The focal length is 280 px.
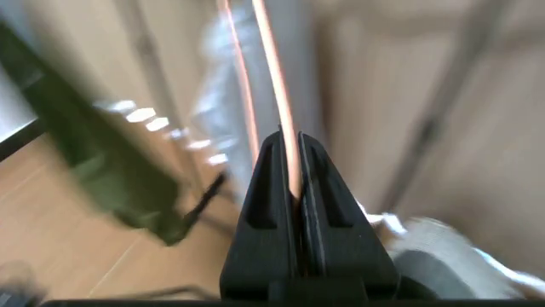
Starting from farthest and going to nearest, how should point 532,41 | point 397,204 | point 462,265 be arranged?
point 397,204 > point 462,265 > point 532,41

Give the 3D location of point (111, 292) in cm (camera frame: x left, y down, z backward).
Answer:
(62.7, 54.0, -107.2)

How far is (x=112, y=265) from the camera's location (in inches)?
44.63

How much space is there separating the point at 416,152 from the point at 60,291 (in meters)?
1.413

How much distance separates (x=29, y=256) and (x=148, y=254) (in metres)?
0.532

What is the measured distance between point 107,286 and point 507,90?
1.427m

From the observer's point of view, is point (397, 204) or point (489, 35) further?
point (397, 204)

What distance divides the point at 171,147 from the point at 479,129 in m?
1.268

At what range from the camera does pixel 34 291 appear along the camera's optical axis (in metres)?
1.069

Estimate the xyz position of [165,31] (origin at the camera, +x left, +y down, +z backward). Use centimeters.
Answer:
(32.7, -38.4, -85.1)

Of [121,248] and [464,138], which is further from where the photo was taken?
[121,248]

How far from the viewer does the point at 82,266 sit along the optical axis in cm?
113.9

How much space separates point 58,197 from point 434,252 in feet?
5.308

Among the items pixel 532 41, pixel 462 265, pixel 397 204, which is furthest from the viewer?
pixel 397 204

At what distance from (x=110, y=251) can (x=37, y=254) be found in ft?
1.056

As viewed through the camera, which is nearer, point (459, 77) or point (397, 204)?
point (459, 77)

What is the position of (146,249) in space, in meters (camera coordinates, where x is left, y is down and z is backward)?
(0.531, 0.401, -1.167)

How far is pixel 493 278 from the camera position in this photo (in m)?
0.650

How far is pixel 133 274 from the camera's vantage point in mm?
1110

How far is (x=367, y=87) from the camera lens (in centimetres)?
73.1

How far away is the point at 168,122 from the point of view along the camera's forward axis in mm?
1295

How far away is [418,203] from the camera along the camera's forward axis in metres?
1.016

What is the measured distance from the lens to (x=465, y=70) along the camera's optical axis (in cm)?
60.3
